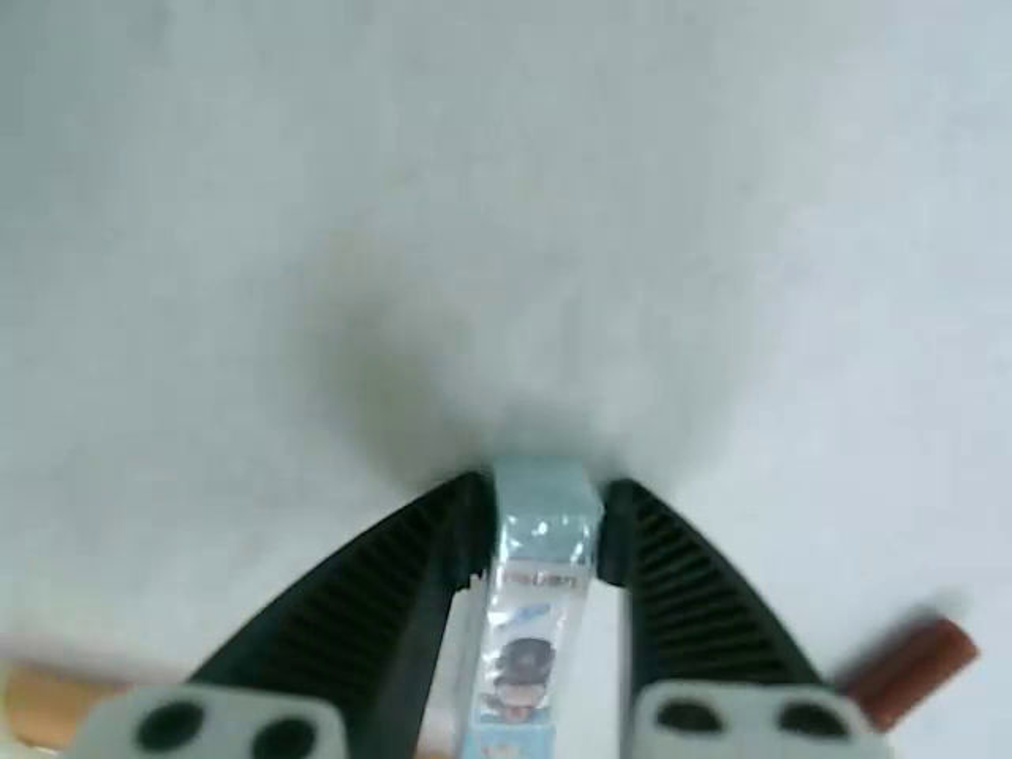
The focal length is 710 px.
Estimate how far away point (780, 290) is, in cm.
11.6
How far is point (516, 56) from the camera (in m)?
0.099
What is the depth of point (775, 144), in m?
0.106
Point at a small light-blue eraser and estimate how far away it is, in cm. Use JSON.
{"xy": [536, 571], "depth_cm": 11.2}
